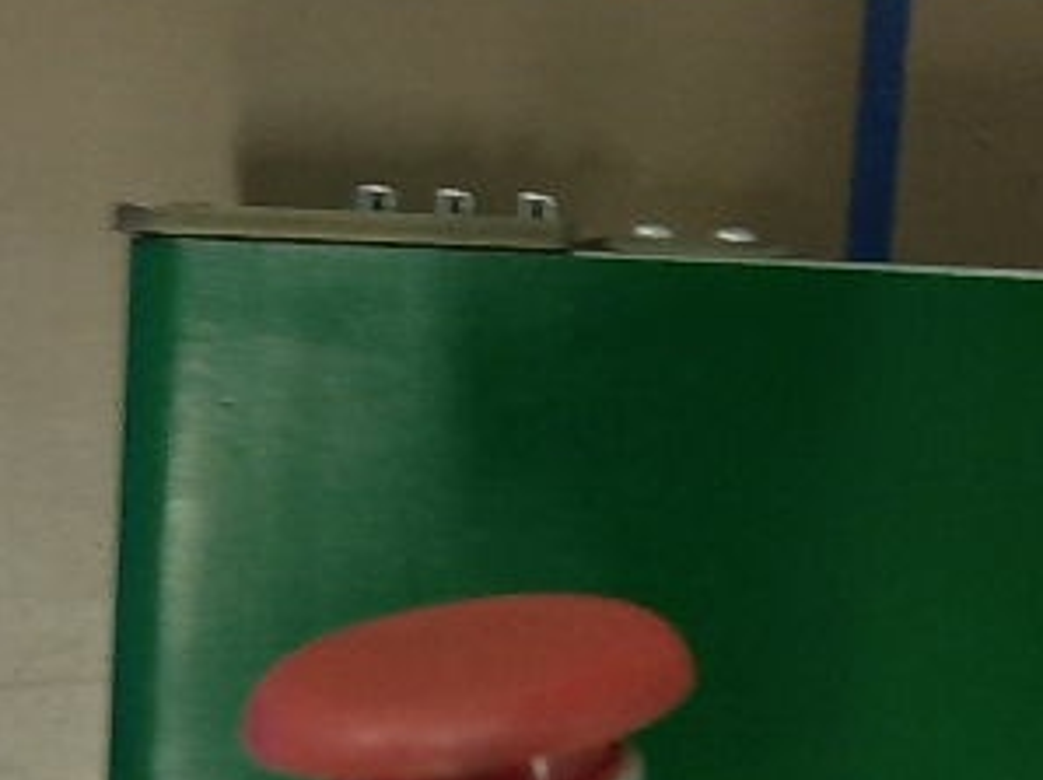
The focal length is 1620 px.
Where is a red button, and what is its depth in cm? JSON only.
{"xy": [484, 708], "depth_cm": 12.9}
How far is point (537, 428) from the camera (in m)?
0.291
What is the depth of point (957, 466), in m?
0.292
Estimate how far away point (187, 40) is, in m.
0.350
